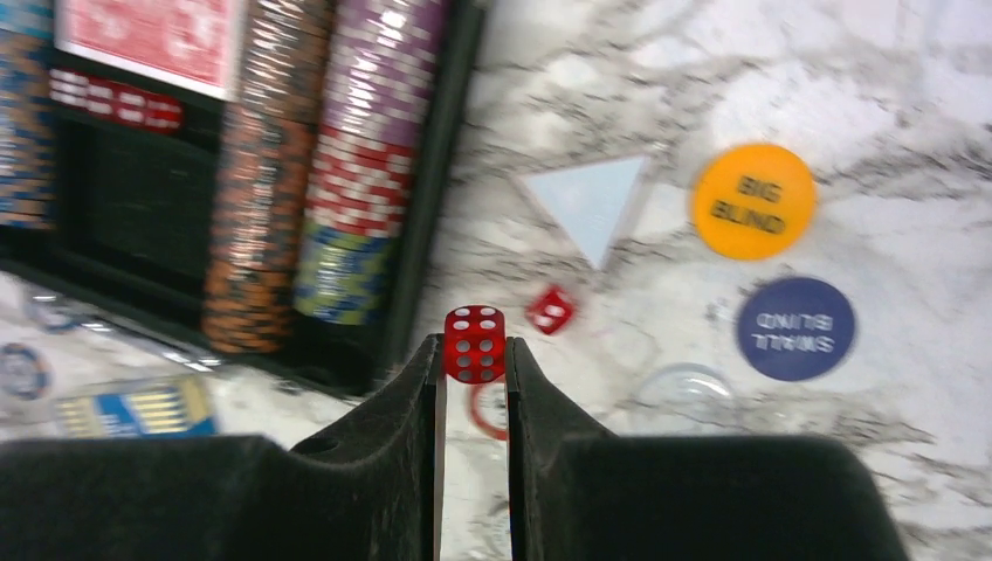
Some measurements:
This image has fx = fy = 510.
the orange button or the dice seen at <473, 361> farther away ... the orange button
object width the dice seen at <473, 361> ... 1.6 centimeters
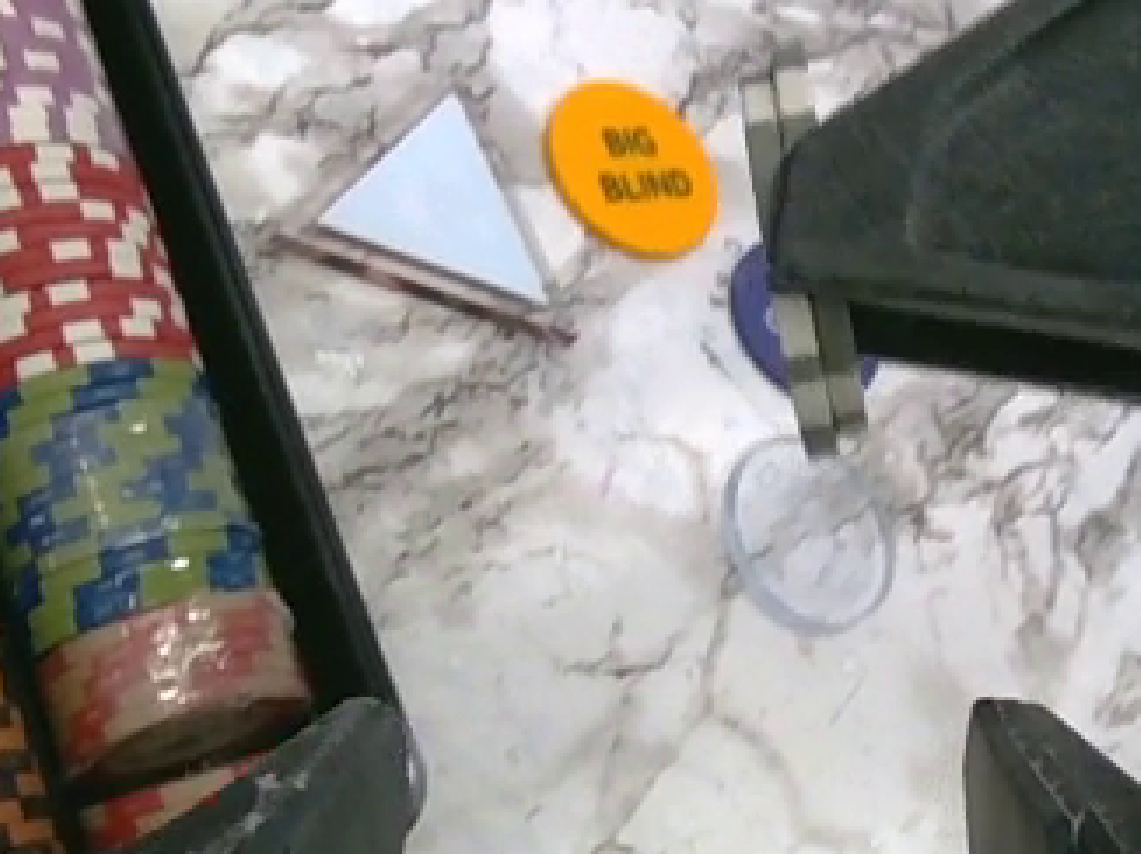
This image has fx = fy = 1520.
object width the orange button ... 4.8 centimeters
